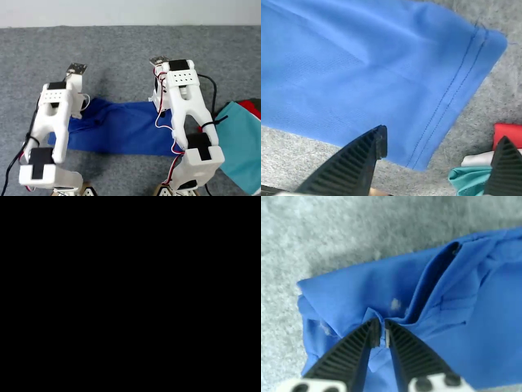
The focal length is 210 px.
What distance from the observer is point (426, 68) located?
16.1 cm

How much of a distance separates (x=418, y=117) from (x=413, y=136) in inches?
0.86

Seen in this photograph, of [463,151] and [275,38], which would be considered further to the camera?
[463,151]

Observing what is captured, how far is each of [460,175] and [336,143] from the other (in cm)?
12.2

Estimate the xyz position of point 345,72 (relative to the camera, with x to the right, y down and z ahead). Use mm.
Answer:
(-36, -20, 170)

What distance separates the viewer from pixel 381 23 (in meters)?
0.14

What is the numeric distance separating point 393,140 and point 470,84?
9.0cm

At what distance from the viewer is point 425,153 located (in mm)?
208

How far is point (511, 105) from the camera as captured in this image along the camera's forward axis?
174 mm

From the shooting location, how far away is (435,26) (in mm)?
141

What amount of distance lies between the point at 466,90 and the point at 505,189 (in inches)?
3.78

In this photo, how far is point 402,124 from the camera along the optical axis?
19.5 centimetres

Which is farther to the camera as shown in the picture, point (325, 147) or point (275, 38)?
point (325, 147)

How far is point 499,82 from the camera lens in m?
0.16

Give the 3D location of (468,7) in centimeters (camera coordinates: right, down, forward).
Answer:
(5.0, -5.9, 13.7)

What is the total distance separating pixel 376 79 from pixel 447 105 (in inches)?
2.51

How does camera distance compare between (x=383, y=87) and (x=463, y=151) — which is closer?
(x=383, y=87)

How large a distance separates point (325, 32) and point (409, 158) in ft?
0.45

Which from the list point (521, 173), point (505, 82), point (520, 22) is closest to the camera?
point (521, 173)

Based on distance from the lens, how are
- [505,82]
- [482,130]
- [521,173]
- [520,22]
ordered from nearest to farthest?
[521,173], [520,22], [505,82], [482,130]

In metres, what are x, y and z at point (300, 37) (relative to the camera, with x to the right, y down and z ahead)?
(-0.066, -0.044, 0.159)

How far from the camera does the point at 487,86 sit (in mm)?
167

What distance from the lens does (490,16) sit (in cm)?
13.9
